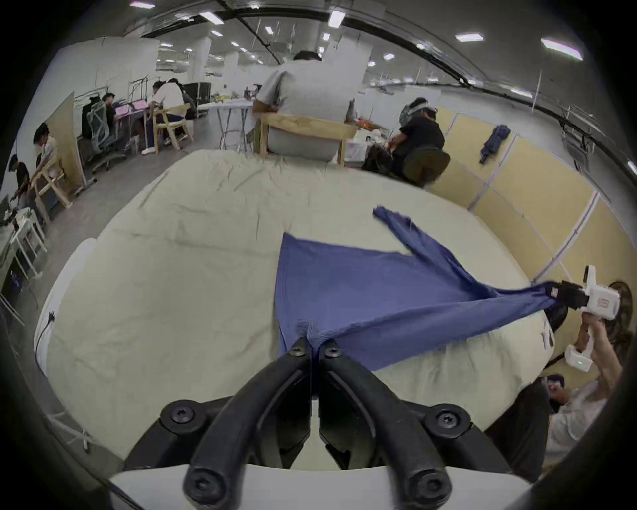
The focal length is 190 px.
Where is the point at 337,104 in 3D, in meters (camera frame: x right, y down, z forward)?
(0.088, -0.708, 0.698)

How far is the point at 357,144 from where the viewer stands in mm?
1690

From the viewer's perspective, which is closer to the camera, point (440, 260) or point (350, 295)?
point (350, 295)

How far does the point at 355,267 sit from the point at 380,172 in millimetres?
1530

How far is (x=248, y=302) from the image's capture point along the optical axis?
31.5cm

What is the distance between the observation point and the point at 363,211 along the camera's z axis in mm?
625

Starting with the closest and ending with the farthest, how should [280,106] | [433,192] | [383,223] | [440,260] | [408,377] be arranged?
1. [408,377]
2. [440,260]
3. [383,223]
4. [280,106]
5. [433,192]

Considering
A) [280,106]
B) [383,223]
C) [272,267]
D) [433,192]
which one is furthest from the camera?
[433,192]

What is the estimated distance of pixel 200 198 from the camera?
19.06 inches

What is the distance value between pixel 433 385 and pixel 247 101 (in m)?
1.845

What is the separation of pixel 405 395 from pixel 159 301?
1.543 ft

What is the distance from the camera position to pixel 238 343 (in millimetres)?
262

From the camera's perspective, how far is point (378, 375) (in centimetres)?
26.9

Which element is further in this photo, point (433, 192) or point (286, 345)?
point (433, 192)

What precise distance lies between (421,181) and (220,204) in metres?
1.597

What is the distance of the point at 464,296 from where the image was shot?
1.354 feet

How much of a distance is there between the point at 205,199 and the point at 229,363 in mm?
459

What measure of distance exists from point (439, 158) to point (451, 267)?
126.8 cm

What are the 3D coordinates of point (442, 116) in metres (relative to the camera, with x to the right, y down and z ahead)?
(1.719, -1.942, 1.765)

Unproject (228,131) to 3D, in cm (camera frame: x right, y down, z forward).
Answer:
(-80.6, -111.5, 132.8)

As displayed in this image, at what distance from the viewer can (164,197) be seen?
1.473ft

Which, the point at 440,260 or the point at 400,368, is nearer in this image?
the point at 400,368

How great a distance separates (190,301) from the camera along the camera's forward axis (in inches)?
11.10
